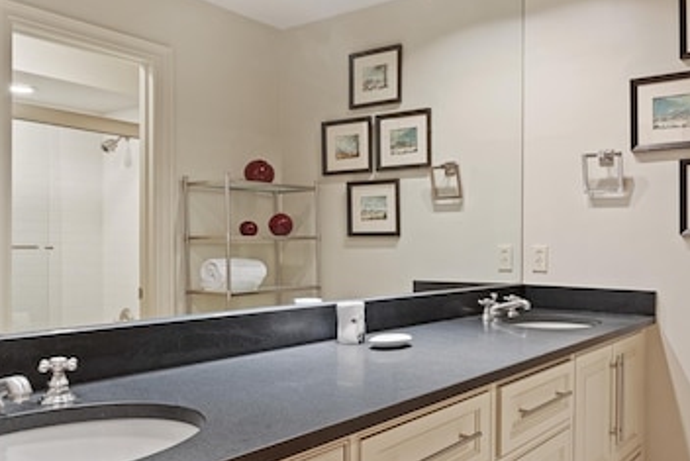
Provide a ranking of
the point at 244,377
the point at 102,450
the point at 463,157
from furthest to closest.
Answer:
1. the point at 463,157
2. the point at 244,377
3. the point at 102,450

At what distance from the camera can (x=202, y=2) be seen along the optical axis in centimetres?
171

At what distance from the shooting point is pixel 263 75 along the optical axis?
186 cm

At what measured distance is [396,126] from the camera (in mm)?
2345

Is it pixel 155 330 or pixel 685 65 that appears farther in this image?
pixel 685 65

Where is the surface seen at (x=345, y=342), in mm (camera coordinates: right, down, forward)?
(9, 328, 1860)

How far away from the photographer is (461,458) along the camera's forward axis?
1324 mm

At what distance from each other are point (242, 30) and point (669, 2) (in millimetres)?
1586

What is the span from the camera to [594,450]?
190cm

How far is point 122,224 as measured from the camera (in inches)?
59.5

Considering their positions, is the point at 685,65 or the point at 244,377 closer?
the point at 244,377

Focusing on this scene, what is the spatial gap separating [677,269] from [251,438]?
73.9 inches

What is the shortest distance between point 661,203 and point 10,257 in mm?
2065

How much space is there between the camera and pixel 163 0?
5.34 feet

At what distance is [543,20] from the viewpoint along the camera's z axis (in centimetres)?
262

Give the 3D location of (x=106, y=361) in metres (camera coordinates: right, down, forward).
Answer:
(-0.50, 0.29, 1.44)

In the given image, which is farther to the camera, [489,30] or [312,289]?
[489,30]

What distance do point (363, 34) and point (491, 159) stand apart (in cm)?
76

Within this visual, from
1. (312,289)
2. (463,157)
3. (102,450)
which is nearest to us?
(102,450)

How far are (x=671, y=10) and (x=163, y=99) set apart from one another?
1.84 m

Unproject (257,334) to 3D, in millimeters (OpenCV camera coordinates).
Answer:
(-227, 281, 1745)

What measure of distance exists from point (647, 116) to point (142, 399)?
6.53 ft

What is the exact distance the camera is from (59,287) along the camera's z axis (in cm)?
141
